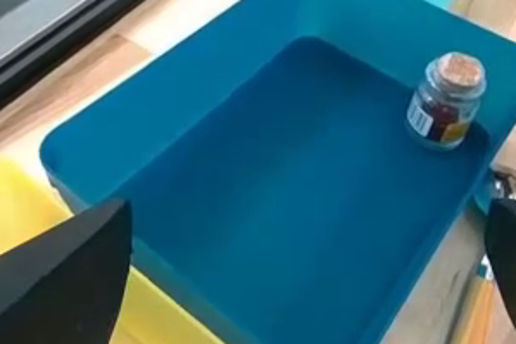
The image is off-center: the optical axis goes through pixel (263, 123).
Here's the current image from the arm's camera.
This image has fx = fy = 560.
(1) Please provide the camera-relative position of the small cork-topped jar as an (x, y, z) triple in inches, using the convention x right, y up, z backward.
Solution: [4.5, 0.5, -13.7]
